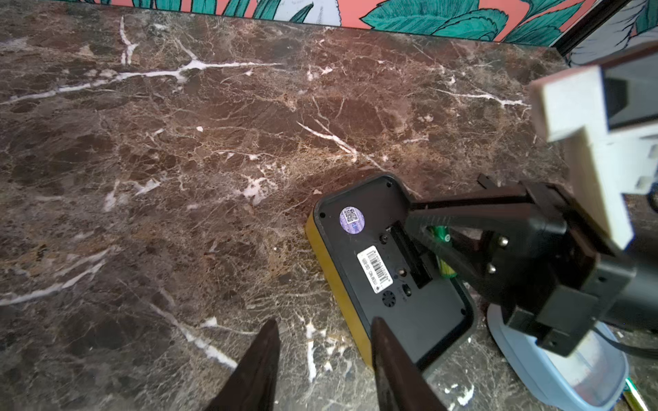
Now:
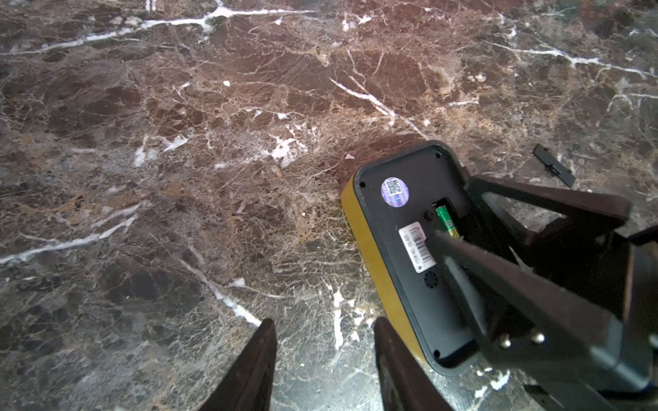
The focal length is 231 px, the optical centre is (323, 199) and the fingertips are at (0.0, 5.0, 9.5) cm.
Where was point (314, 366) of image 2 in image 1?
[288, 402]
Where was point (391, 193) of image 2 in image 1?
[349, 221]
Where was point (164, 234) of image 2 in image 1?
[133, 279]
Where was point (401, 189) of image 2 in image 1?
[357, 217]
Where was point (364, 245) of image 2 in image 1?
[328, 272]
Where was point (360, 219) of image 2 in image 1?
[322, 247]
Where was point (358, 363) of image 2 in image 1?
[332, 393]
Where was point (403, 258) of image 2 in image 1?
[362, 280]
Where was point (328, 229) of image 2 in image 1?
[299, 262]
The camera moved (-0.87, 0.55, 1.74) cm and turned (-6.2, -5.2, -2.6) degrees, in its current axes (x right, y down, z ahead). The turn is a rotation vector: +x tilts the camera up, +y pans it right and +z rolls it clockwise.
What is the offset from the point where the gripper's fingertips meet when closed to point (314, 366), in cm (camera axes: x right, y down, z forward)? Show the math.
Match in image 1: (288, 402)
Lens distortion: small, but non-square pixels can throw off triangulation
Depth ≈ 17.2 cm
Right of the camera ≈ -0.7 cm
Down from the camera ≈ 11.7 cm
From the fingertips = (right, down, depth) - fingertips = (-0.7, 11.7, 17.2) - (0.0, 5.0, 9.5) = (-0.7, 6.7, 7.7) cm
Between the fingers? no
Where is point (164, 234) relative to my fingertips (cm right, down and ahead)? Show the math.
Match in image 1: (133, 279)
Lens distortion: small
Without the rotation = (133, 279) rotated by (6.2, 5.2, 2.6) degrees = (168, 240)
Disparity in y = 240 - 234 = 6 px, too small to triangulate
Depth ≈ 17.8 cm
Right of the camera = (x - centre x) * depth / focal length = (164 - 323) * 17.8 / 231 = -12.3 cm
Down from the camera = (y - centre y) * depth / focal length = (234 - 199) * 17.8 / 231 = 2.7 cm
From the fingertips = (right, down, depth) - fingertips = (-12.3, 2.7, 17.8) - (0.0, 5.0, 9.5) = (-12.3, -2.3, 8.3) cm
Between the fingers? no
